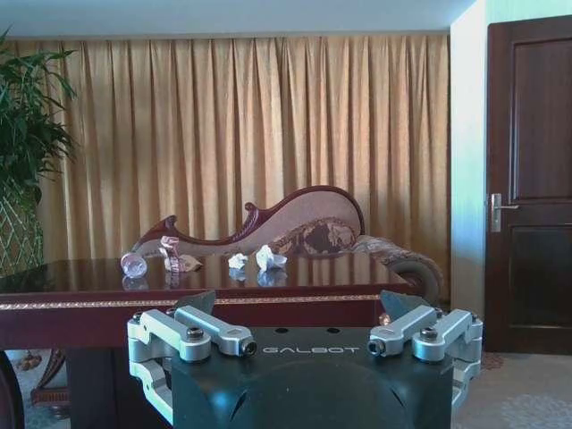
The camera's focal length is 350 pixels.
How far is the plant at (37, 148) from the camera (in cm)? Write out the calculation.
True size ≈ 102.2 cm
Edges: (37, 52), (37, 202)
Size in the image = 202 - 52 = 150 px
Distance from the camera = focal length * true size / size in the image = 350 * 102.2 / 150 = 238.5 cm
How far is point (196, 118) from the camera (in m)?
2.987
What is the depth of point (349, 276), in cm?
97.7
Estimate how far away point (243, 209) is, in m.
2.993
